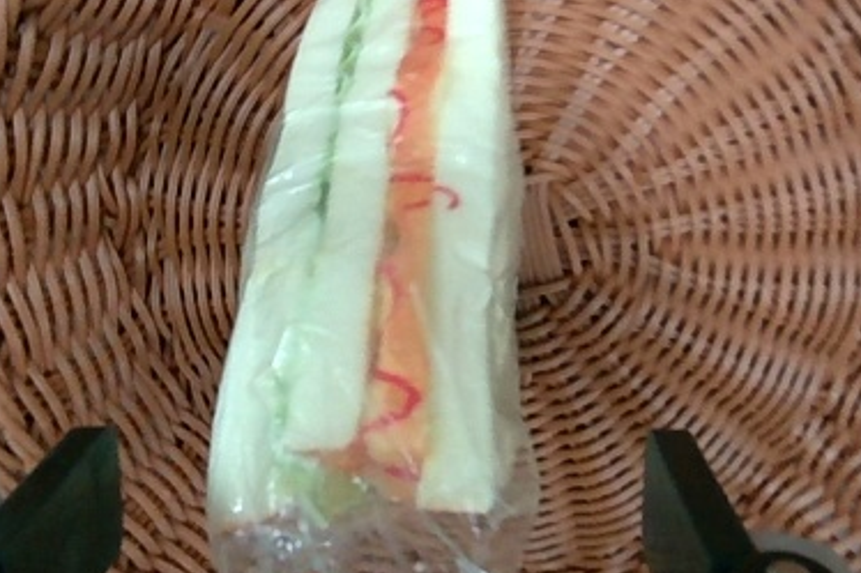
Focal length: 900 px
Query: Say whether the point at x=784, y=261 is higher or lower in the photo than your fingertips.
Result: Higher.
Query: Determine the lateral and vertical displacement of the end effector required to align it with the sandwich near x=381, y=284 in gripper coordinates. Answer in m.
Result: Left by 0.001 m, up by 0.029 m.
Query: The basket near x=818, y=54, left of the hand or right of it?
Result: Right.
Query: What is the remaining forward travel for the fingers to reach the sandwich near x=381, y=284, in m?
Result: 0.005 m.
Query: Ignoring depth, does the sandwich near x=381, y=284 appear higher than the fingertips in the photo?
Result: Yes.
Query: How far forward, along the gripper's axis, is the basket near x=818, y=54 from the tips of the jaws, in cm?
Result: 9.3 cm.
